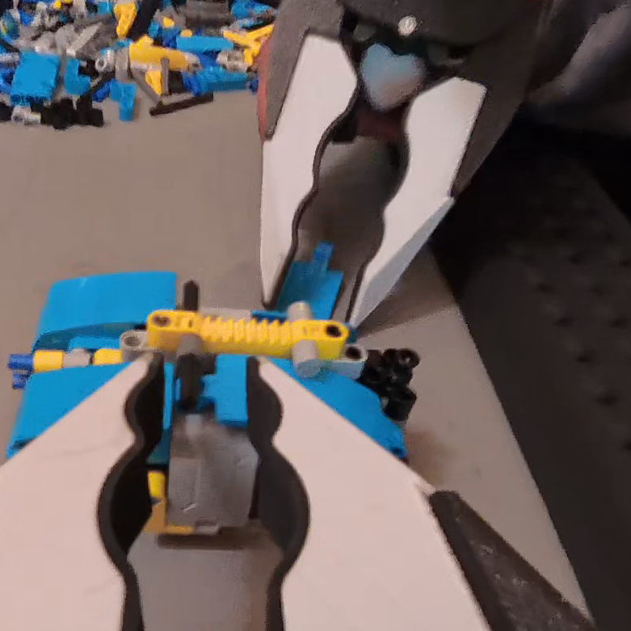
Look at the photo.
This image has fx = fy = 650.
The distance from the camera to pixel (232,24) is 51.1 centimetres.
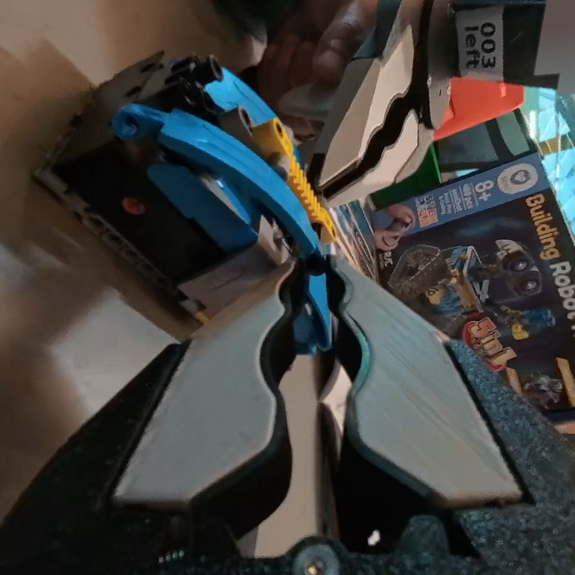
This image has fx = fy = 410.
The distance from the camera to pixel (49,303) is 12.4 centimetres.
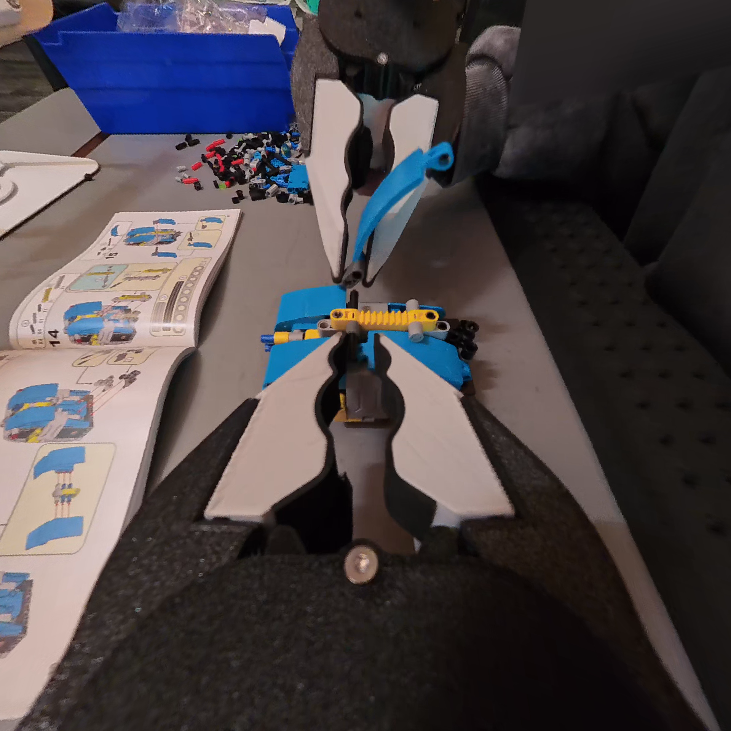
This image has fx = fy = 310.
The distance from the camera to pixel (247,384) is 20.9 centimetres.
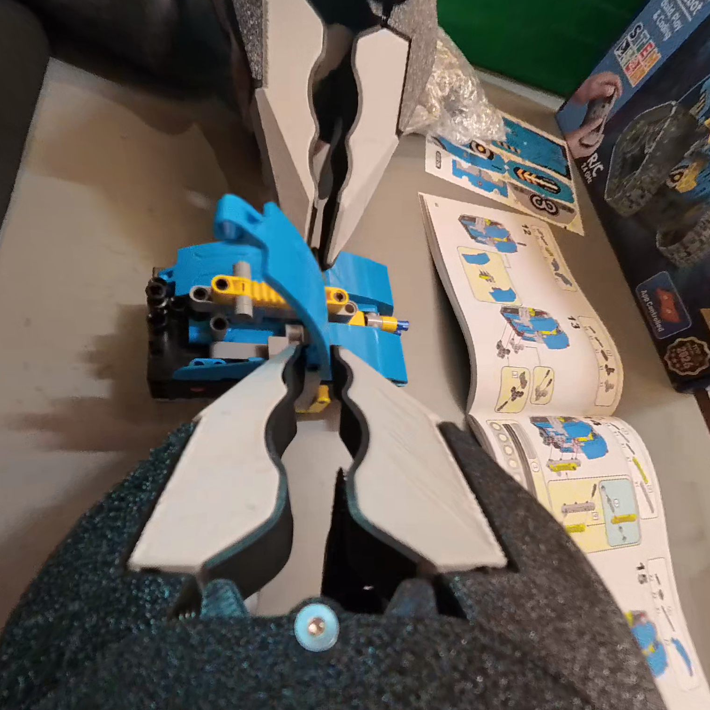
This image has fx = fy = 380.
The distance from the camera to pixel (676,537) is 27.0 centimetres.
